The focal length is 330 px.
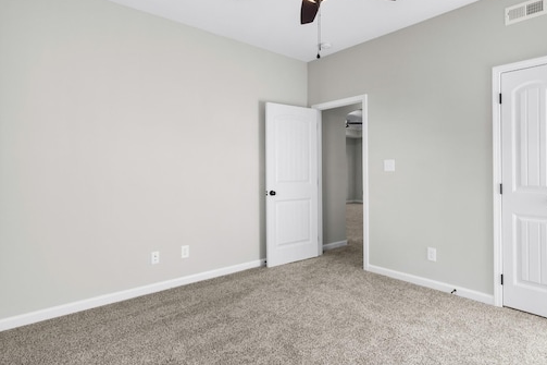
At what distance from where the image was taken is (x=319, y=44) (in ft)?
12.4

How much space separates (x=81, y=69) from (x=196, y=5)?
1.19 metres

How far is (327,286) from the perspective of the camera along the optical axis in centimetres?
352

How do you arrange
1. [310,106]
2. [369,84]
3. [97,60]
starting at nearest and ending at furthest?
[97,60]
[369,84]
[310,106]

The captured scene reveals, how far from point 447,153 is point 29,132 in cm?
370

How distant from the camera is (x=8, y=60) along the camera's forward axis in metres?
2.76

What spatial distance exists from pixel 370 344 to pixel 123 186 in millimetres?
2562

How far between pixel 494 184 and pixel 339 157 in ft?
8.88

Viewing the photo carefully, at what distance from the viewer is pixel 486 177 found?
2881 mm

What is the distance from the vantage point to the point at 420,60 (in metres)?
3.35

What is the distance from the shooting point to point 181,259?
3710mm

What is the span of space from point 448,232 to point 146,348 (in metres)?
2.78

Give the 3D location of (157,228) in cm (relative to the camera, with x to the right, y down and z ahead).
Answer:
(-117, 46, 354)

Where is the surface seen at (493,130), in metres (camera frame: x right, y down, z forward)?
(1.95, -0.46, 2.78)

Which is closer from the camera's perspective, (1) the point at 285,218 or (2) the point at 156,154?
(2) the point at 156,154

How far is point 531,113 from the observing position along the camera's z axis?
2.57 metres

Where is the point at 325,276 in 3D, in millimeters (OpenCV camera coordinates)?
(608, 1062, 3838)

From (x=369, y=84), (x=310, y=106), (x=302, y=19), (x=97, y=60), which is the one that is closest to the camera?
(x=302, y=19)

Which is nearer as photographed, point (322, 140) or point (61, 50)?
point (61, 50)

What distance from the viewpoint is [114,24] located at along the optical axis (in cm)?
321

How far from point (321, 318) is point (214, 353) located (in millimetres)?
898

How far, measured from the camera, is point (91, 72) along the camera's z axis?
10.2ft

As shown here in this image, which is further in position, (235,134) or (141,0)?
(235,134)
